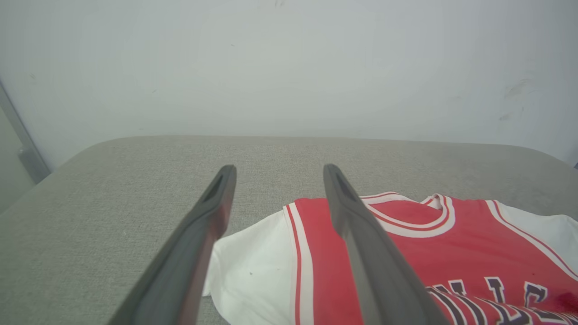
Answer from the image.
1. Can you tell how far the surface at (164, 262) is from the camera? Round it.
0.06 meters.
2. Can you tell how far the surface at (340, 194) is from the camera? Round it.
0.08 meters.
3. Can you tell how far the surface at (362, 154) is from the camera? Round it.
0.43 meters.
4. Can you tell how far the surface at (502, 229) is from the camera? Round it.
0.25 meters.
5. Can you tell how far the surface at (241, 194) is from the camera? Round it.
0.31 meters.
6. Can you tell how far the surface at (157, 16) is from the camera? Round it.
0.48 meters.
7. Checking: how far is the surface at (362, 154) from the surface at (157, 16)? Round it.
0.53 meters.
